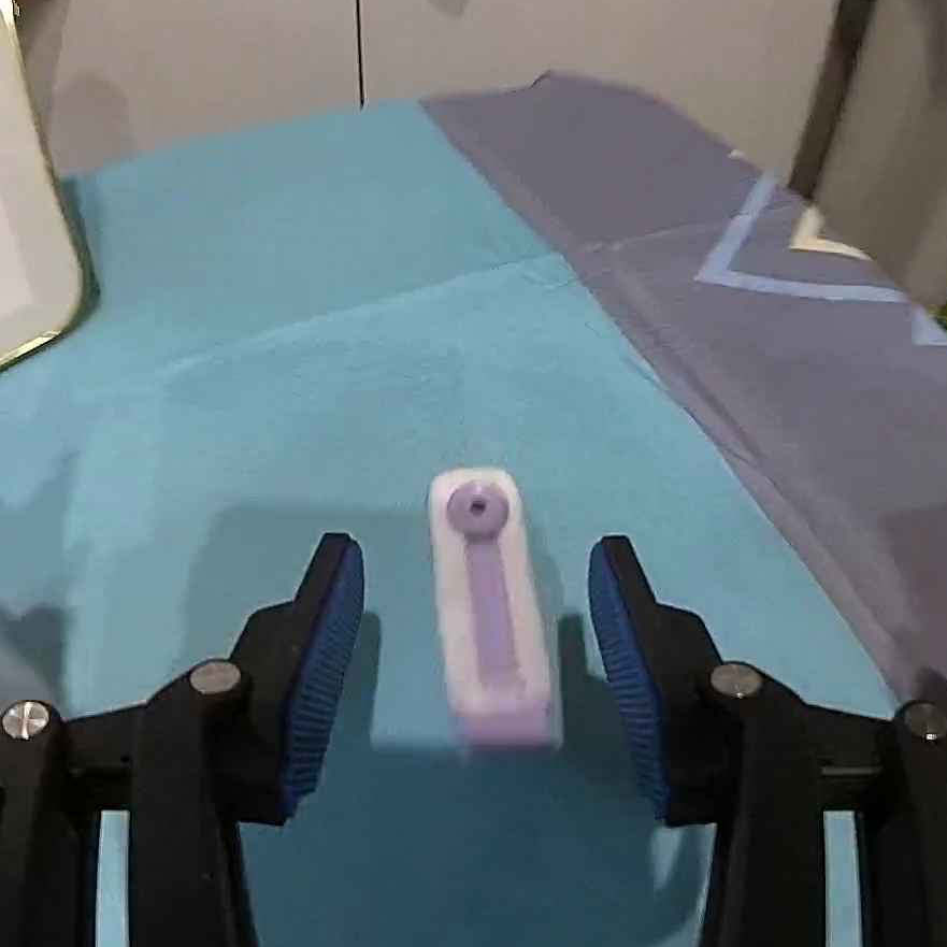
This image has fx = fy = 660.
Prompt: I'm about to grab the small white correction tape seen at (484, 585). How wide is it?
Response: 22 millimeters

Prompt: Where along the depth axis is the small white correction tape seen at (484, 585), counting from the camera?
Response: 147 millimeters

